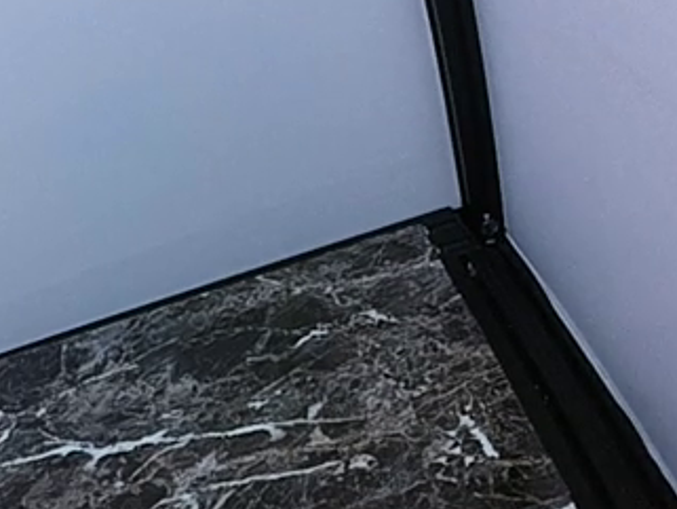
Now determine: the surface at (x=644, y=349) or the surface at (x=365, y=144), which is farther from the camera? surface at (x=365, y=144)
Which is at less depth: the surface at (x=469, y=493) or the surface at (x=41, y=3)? surface at (x=469, y=493)
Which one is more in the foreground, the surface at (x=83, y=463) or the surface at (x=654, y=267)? surface at (x=654, y=267)
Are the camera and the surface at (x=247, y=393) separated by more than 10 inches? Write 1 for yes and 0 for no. 1
